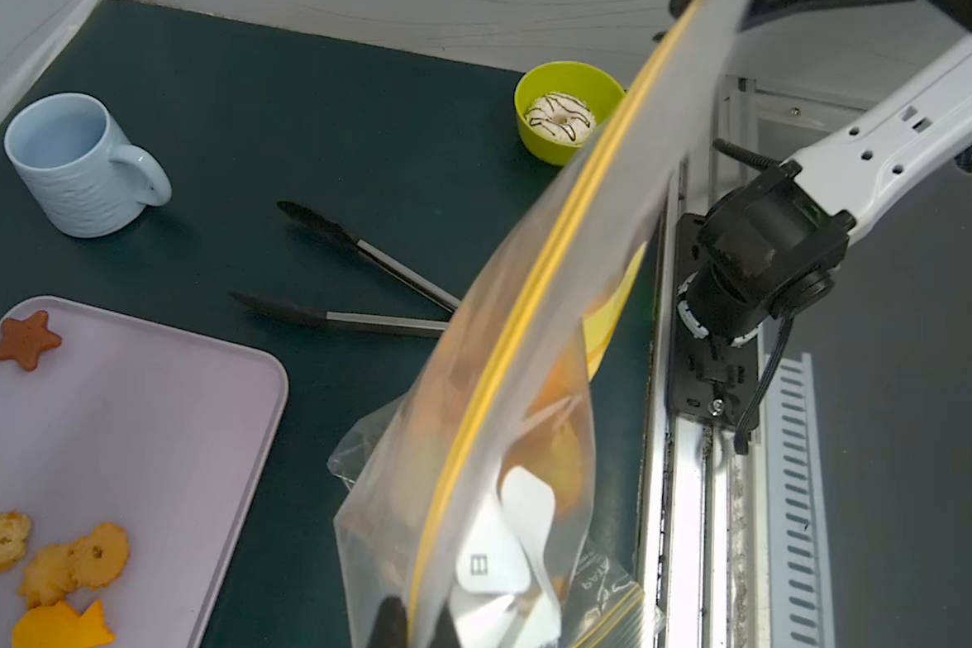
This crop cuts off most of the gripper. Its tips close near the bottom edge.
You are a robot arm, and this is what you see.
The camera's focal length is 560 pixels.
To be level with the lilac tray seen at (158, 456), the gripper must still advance 28.5 cm.
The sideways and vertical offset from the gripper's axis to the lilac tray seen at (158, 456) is 19.9 cm left and 20.4 cm down.
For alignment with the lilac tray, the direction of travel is left.
